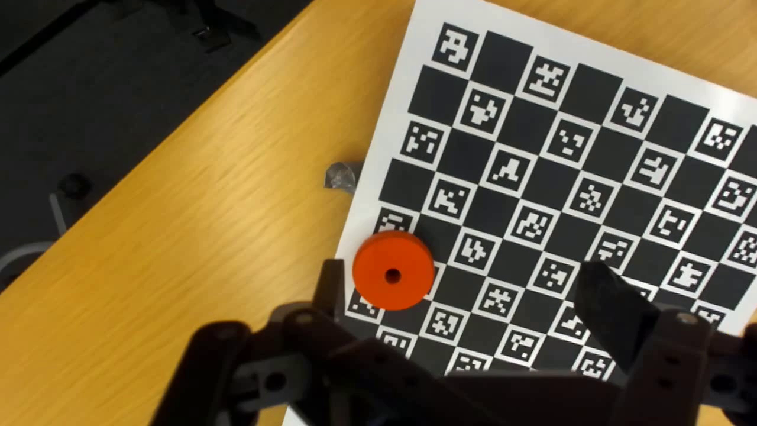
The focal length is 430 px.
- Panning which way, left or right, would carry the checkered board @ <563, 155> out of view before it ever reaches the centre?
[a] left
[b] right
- [a] left
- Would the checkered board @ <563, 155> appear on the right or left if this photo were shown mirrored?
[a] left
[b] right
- [a] left
